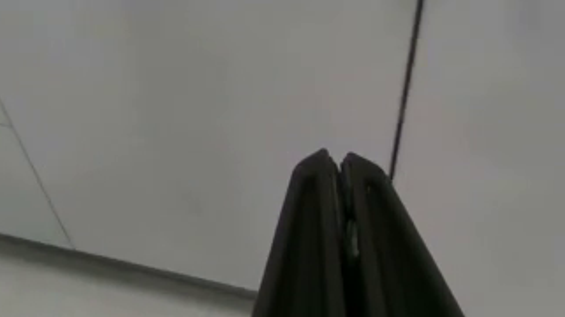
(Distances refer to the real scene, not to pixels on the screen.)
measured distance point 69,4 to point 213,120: 143 millimetres
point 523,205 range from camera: 466 millimetres
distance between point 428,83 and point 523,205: 142 millimetres
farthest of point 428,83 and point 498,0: point 428,83
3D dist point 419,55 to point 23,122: 400 millimetres
